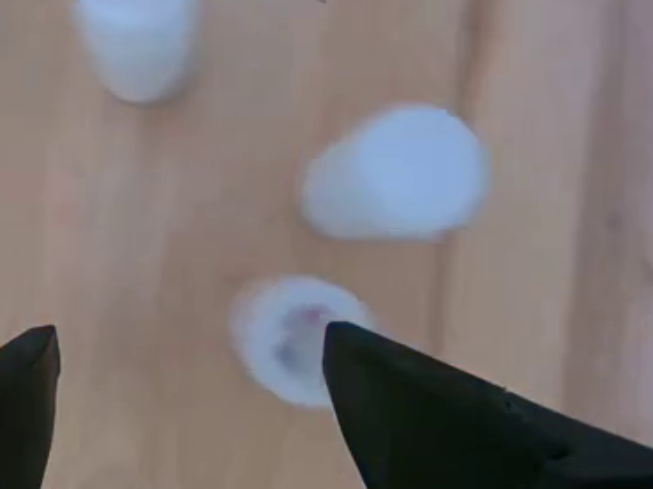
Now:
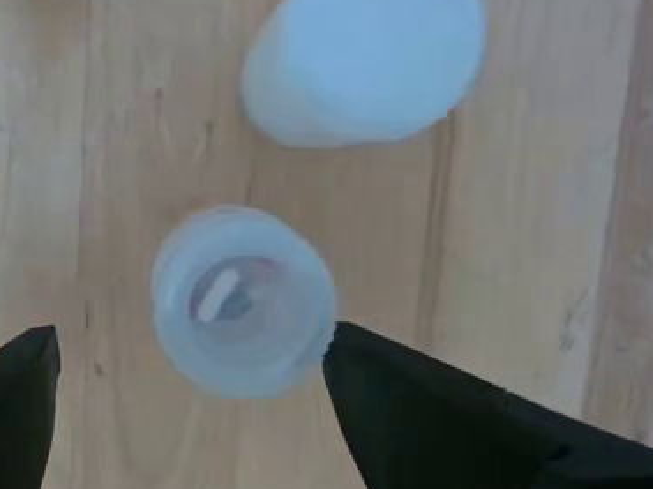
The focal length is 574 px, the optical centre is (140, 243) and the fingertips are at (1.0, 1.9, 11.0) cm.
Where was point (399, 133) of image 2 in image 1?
[419, 236]
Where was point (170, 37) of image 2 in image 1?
[246, 154]
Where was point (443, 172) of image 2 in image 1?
[446, 270]
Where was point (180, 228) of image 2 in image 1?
[244, 293]
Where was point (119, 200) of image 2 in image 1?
[196, 268]
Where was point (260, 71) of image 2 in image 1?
[320, 186]
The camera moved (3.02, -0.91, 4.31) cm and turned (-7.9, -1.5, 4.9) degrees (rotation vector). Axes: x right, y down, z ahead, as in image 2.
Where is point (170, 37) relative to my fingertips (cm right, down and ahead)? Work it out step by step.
In image 1: (246, 154)
Lens distortion: small
With the camera's turn undone = (246, 154) rotated by (7.9, 1.5, -4.9) degrees = (254, 60)
Parallax in x = 254 − 170 = 84 px
Pixels from centre = 254 − 140 = 114 px
Depth = (focal length × move right − pixels from centre × move ahead) / parallax = (574 × 3.02 − 114 × 4.31) / 84 = (1733.48 − 491.34) / 84 = 1242.14 / 84 = 14.8 cm
Right of the camera = (x − centre x) × depth / focal length = (170 − 140) × 14.8 / 574 = 0.8 cm
Down from the camera = (y − centre y) × depth / focal length = (37 − 243) × 14.8 / 574 = -5.3 cm
Offset = (right, down, depth) − fingertips = (0.8, -5.3, 14.8) − (1.0, 1.9, 11.0) = (-0.2, -7.2, 3.8) cm
Is that point where the fingertips would close? no
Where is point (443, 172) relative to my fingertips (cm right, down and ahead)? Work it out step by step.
In image 1: (446, 270)
Lens distortion: small
With the camera's turn undone = (446, 270) rotated by (7.9, 1.5, -4.9) degrees = (465, 163)
Parallax in x = 465 − 443 = 22 px
Pixels from centre = 465 − 140 = 325 px
Depth = (focal length × move right − pixels from centre × move ahead) / parallax = (574 × 3.02 − 325 × 4.31) / 22 = (1733.48 − 1400.75) / 22 = 332.73 / 22 = 15.1 cm
Right of the camera = (x − centre x) × depth / focal length = (443 − 140) × 15.1 / 574 = 8.0 cm
Down from the camera = (y − centre y) × depth / focal length = (172 − 243) × 15.1 / 574 = -1.9 cm
Offset = (right, down, depth) − fingertips = (8.0, -1.9, 15.1) − (1.0, 1.9, 11.0) = (7.0, -3.8, 4.1) cm
Is that point where the fingertips would close? no
